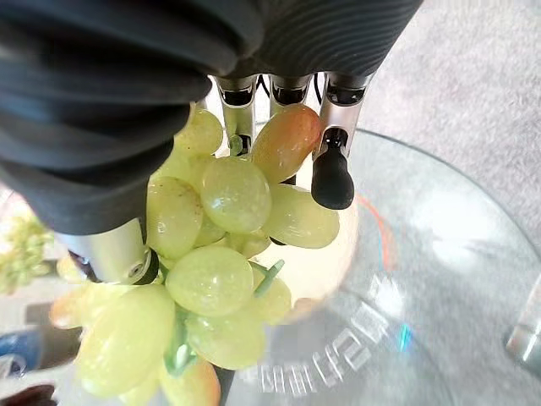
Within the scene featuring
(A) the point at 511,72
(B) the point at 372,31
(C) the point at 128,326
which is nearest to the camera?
(B) the point at 372,31

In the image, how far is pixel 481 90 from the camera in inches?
22.99

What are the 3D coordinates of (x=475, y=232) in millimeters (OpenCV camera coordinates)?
(186, 13, 230)

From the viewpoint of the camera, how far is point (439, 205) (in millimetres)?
244

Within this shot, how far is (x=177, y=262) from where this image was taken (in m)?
0.106

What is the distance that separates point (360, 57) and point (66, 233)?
94mm

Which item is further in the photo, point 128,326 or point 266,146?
point 266,146

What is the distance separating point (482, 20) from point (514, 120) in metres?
0.258

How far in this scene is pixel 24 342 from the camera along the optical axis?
0.350m

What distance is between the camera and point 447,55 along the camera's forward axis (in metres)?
0.627

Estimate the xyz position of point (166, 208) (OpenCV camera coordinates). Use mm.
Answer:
(-33, -3, 98)

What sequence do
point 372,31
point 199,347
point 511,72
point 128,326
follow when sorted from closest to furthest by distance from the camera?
point 372,31 → point 128,326 → point 199,347 → point 511,72

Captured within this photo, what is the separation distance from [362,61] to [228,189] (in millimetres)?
60

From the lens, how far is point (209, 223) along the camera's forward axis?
10.8 cm

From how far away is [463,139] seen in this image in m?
0.583

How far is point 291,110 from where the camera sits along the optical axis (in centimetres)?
12.7

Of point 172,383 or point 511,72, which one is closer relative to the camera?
point 172,383

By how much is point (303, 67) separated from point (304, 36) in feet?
0.053

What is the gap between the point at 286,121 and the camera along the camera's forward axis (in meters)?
0.125

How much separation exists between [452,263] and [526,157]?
0.492 m

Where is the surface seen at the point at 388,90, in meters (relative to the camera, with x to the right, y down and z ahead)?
(0.328, -0.315, 0.676)

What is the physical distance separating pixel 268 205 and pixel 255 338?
6.4 centimetres

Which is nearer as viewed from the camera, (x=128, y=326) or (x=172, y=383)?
(x=128, y=326)
